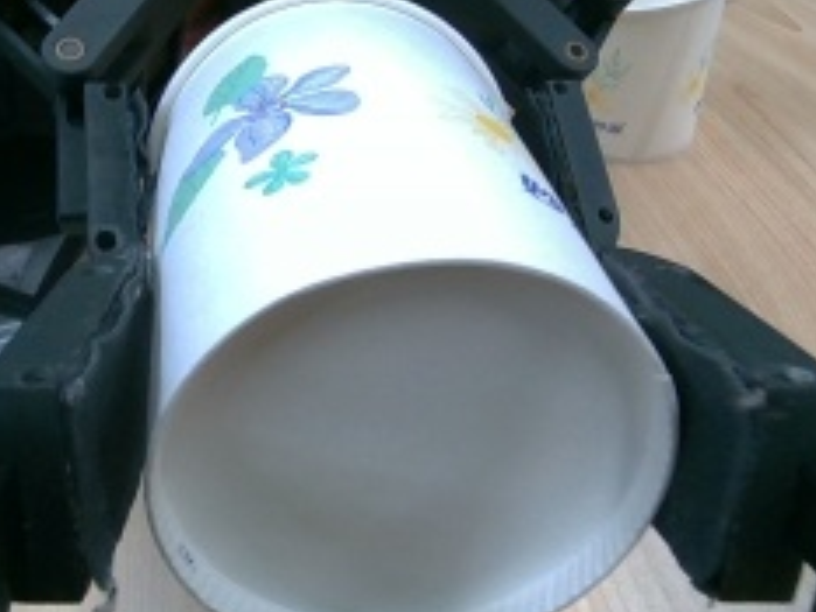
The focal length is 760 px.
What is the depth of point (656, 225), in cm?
31.8
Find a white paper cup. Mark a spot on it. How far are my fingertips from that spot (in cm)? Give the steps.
Where the fingertips would meet: at (370, 306), depth ≈ 11.2 cm
White paper cup: at (418, 424), depth ≈ 7.6 cm
Forward = object depth - fingertip depth = 7.6 - 11.2 = -3.6 cm
Right of the fingertips ≈ 0.2 cm
Down from the fingertips ≈ 1.0 cm
Total distance = √(forward² + right² + down²) = √((-3.6)² + 0.2² + 1.0²) = 3.7 cm
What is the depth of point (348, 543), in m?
0.081
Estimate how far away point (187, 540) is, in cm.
7.9
